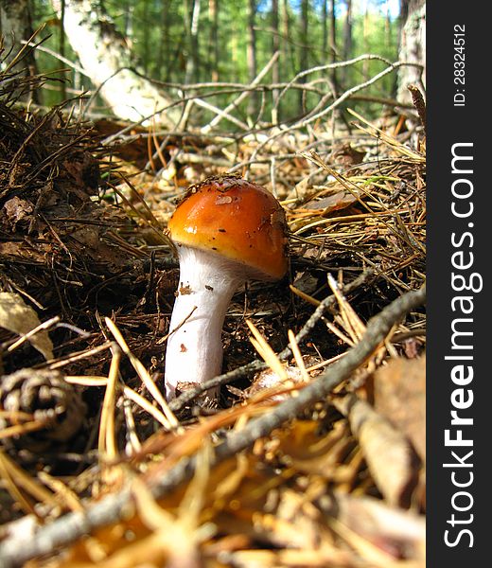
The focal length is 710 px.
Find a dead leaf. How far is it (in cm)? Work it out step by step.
Location: (382, 451)
Edges: (350, 395), (409, 505)
Size in the image = √((409 - 350)² + (505 - 395)²) = 125 px
True size ≈ 3.3 cm
Depth = focal length · true size / size in the image = 710 · 3.3 / 125 = 18.7 cm
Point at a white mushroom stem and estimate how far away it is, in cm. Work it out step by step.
Location: (199, 318)
Edges: (174, 396), (212, 254)
Size in the image = √((212 - 174)² + (396 - 254)²) = 147 px
True size ≈ 6.0 cm
Depth = focal length · true size / size in the image = 710 · 6.0 / 147 = 29.0 cm
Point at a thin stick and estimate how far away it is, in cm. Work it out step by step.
Location: (281, 355)
Edges: (173, 410), (372, 275)
Size in the image = √((372 - 173)² + (410 - 275)²) = 240 px
True size ≈ 8.7 cm
Depth = focal length · true size / size in the image = 710 · 8.7 / 240 = 25.7 cm
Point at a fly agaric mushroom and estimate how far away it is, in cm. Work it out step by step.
Location: (218, 267)
Edges: (174, 396), (246, 180)
Size in the image = √((246 - 174)² + (396 - 180)²) = 228 px
True size ≈ 9.0 cm
Depth = focal length · true size / size in the image = 710 · 9.0 / 228 = 28.0 cm
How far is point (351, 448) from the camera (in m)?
0.21
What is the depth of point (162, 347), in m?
0.30
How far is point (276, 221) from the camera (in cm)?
28.2
